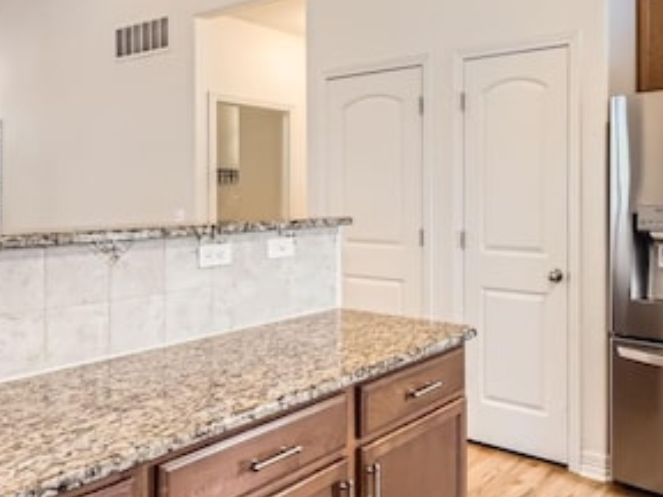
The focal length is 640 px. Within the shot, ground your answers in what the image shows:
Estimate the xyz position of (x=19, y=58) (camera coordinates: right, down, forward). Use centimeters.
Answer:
(-290, -188, 695)

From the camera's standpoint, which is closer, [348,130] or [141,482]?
[141,482]

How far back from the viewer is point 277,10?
16.0 ft

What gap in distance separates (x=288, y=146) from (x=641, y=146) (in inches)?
142

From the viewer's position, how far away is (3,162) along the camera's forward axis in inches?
282

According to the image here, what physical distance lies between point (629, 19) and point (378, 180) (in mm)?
1641

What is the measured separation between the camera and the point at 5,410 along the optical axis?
148cm

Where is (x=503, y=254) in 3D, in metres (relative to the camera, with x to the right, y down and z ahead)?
(0.88, 0.03, 3.16)

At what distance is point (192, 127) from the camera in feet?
16.7

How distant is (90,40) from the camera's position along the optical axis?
6.07 metres

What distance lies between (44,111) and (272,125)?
2.37 meters

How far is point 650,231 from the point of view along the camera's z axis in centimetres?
242

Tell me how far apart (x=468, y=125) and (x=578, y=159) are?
65cm

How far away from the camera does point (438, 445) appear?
6.15 feet

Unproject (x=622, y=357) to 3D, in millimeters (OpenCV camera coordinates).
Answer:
(1252, 477, 2597)

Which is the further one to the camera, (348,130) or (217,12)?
(217,12)

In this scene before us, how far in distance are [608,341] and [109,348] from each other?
2008 mm

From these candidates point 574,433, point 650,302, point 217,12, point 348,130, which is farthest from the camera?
point 217,12

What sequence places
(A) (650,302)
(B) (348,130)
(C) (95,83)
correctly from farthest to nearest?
1. (C) (95,83)
2. (B) (348,130)
3. (A) (650,302)

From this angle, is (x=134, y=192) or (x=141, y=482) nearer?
(x=141, y=482)

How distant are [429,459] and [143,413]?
0.82 m

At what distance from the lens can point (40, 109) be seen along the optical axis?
263 inches

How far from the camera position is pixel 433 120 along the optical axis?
11.1ft
